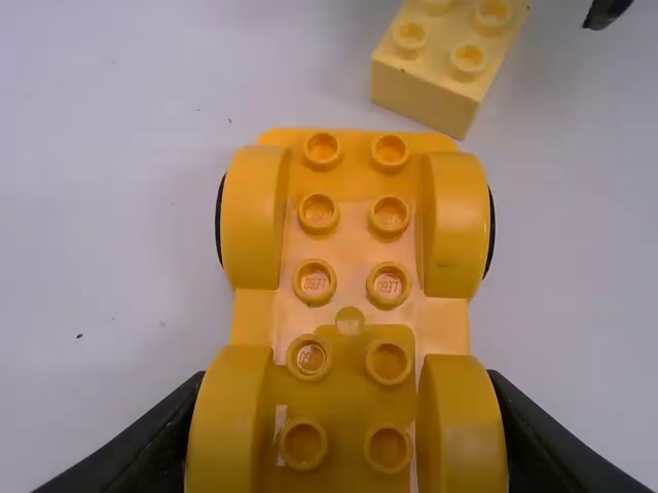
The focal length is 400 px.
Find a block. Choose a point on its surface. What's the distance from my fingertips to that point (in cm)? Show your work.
Where the fingertips would meet: at (339, 395), depth ≈ 9.5 cm
Block: at (439, 55), depth ≈ 10.8 cm
Ahead = object depth - fingertip depth = 10.8 - 9.5 = 1.3 cm
Right of the fingertips ≈ 2.7 cm
Down from the fingertips ≈ -8.7 cm
Total distance = sqrt(ahead^2 + right^2 + down^2) = sqrt(1.3^2 + 2.7^2 + (-8.7)^2) = 9.2 cm
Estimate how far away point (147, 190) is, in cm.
12.0
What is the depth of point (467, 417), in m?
0.070
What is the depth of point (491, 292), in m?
0.108
